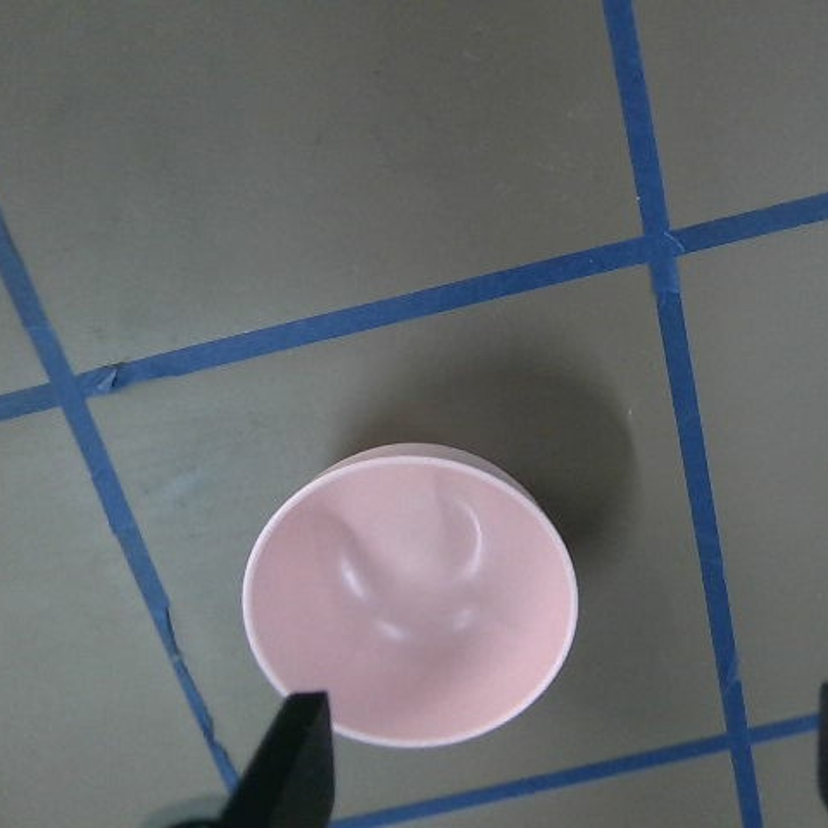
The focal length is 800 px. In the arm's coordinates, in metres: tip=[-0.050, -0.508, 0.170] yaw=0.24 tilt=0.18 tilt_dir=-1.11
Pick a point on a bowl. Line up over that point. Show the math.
Bowl: at (409, 585)
Going straight down, the gripper lands at: (525, 444)
Error right in the image ≈ -0.050 m
Error up in the image ≈ -0.061 m
Image right, in the arm's axes = (cos(yaw), sin(yaw)) = (cos(0.24), sin(0.24)) = (0.971, 0.238)
Image up, in the arm's axes = (-sin(yaw), cos(yaw)) = (-0.238, 0.971)
Move = error right × image right + error up × image up = -0.050 × (0.971, 0.238) + (-0.061) × (-0.238, 0.971) = (-0.034, -0.071) m
Goal = tip + move = (-0.050, -0.508) + (-0.034, -0.071) = (-0.084, -0.579) m
Distance to move = √((-0.034)² + (-0.071)²) = 0.079 m
Lined up already (within 0.02 m)? 0.079 ≥ 0.02, so no
